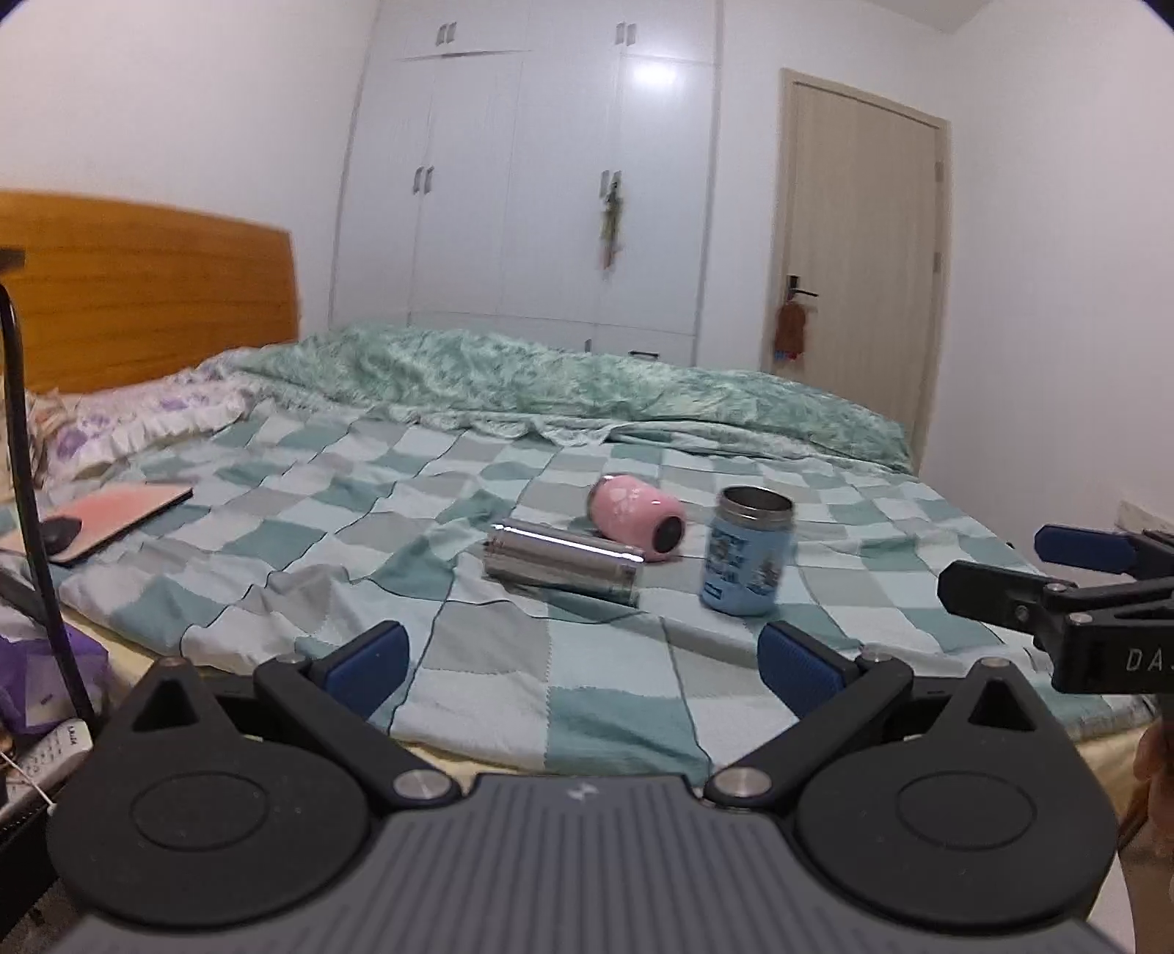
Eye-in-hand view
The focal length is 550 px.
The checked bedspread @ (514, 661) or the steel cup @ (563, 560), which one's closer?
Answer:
the checked bedspread
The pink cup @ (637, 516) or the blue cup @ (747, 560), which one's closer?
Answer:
the blue cup
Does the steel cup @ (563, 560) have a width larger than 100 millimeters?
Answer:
no
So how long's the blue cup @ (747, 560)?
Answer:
roughly 0.127 meters
